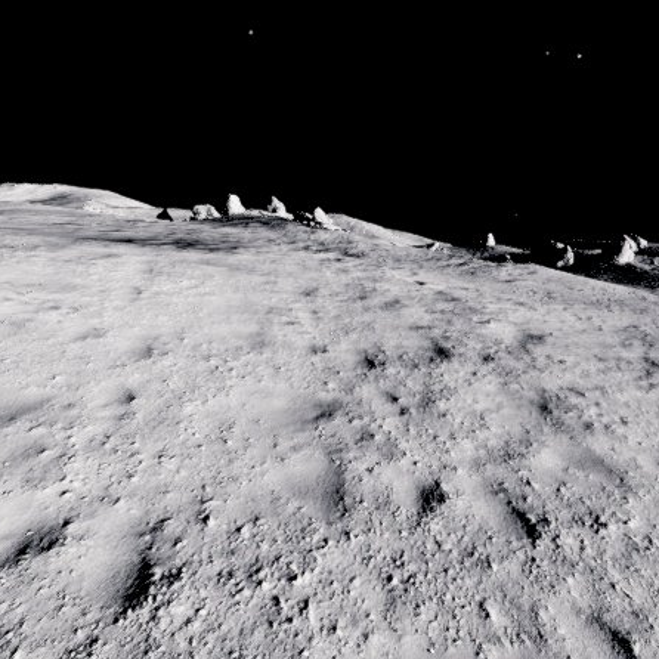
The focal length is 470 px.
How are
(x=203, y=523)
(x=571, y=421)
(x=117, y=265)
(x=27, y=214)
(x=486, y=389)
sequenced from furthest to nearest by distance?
1. (x=27, y=214)
2. (x=117, y=265)
3. (x=486, y=389)
4. (x=571, y=421)
5. (x=203, y=523)

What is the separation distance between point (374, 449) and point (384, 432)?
1.72ft

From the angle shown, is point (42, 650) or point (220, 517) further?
point (220, 517)

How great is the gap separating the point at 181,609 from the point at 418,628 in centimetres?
196

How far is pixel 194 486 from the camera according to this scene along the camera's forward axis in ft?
17.5

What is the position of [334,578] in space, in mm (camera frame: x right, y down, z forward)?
(32, 2229, 4559)

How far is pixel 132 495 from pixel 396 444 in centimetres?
346

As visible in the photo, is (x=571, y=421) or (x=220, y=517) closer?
(x=220, y=517)

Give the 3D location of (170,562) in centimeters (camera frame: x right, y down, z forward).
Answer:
(-143, 206, 441)

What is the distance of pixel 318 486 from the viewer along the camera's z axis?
5.66m

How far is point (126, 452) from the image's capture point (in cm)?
559

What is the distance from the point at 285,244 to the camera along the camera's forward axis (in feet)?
91.7

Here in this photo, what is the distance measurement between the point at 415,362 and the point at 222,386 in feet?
13.9

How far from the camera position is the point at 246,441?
6.24 metres

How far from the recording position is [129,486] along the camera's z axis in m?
5.16

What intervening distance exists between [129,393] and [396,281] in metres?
14.1

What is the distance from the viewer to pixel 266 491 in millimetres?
5453

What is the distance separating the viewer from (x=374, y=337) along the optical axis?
35.7ft

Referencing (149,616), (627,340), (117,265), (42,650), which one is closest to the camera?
(42,650)

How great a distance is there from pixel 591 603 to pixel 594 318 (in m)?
15.4

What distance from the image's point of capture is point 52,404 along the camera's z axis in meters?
6.01

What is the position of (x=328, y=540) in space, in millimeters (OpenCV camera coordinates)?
(-23, 2067, 4964)
